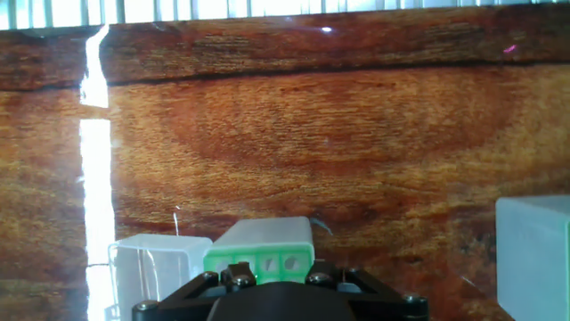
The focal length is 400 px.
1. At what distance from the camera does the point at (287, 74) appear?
0.437m.
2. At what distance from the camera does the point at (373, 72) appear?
0.435m.
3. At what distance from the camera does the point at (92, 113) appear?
0.442m.
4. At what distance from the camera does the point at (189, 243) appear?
0.332m.
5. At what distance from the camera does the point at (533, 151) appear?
0.436m.
